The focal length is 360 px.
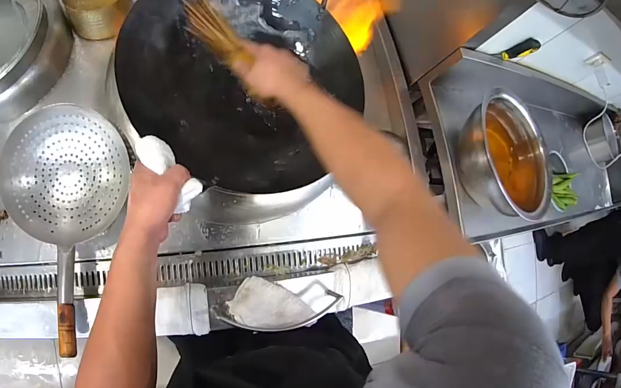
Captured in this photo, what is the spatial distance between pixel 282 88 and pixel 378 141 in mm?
164

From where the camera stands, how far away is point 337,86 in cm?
66.9

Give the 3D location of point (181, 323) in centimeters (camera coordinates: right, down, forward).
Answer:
(-22.5, 23.4, 58.4)

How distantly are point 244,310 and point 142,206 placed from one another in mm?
288

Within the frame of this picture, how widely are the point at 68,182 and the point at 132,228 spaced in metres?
0.32

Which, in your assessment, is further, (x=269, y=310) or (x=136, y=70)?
(x=269, y=310)

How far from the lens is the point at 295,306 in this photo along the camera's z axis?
0.63 meters

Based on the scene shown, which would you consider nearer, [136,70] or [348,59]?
[136,70]

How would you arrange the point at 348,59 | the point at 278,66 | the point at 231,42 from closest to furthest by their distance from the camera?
the point at 278,66 < the point at 231,42 < the point at 348,59

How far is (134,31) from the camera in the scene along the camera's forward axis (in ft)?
1.64

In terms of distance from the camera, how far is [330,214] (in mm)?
1446

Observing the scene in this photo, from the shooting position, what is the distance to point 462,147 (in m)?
0.76

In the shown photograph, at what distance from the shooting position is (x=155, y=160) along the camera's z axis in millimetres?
426

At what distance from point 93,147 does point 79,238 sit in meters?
0.17

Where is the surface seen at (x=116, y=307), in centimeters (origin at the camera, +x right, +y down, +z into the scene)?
(-20.4, 12.3, 33.0)

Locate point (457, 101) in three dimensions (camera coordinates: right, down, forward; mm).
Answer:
(394, -237, 861)

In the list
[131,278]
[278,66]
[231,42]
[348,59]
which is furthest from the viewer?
[348,59]

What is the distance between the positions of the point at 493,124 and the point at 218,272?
2.441 feet

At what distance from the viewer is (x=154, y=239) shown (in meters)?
0.39

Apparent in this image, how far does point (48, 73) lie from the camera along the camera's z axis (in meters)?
0.58

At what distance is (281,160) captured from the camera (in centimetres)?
62.0

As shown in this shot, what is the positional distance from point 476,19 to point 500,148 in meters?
0.30

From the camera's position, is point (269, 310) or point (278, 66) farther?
point (269, 310)
